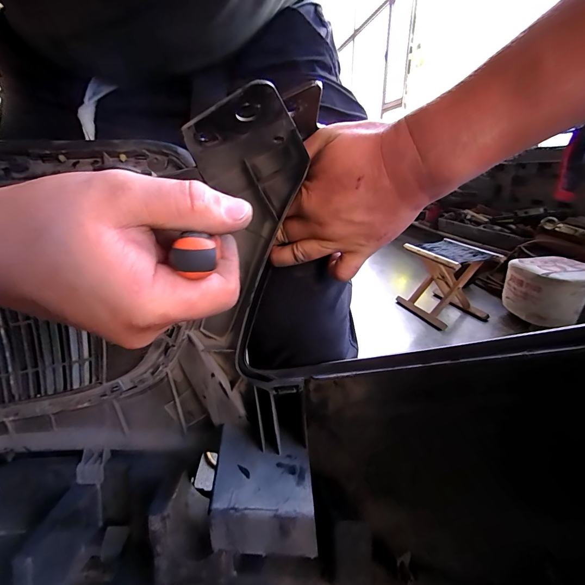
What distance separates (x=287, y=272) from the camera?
31.4 centimetres

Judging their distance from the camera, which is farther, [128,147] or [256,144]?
[128,147]

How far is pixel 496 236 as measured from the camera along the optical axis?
192.5 cm

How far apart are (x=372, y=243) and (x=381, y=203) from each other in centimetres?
3.6

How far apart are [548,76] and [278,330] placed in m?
0.283

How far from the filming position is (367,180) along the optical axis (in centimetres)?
22.9

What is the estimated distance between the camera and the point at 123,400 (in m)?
0.433

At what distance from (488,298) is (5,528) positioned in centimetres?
185.6

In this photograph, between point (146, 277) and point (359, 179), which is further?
point (359, 179)

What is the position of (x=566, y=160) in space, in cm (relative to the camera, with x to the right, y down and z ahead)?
(156.0, -75.1, 172.4)

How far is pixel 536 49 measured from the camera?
172 millimetres

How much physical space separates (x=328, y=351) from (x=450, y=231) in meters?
2.387

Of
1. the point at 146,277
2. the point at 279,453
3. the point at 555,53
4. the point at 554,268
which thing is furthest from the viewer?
the point at 554,268

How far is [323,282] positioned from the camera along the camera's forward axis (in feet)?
1.016

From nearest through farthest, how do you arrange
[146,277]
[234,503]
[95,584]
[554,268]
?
[146,277], [234,503], [95,584], [554,268]

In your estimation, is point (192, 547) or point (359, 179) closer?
point (359, 179)

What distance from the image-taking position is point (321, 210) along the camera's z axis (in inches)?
9.68

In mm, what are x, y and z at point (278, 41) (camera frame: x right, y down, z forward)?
(-14, -246, 296)

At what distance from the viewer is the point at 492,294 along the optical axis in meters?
1.592

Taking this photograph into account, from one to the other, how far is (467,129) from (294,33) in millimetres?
210

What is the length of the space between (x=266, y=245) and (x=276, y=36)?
20.5cm

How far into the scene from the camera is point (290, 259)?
0.284 meters

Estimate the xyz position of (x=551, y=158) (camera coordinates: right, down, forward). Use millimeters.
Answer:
(1607, -833, 1880)
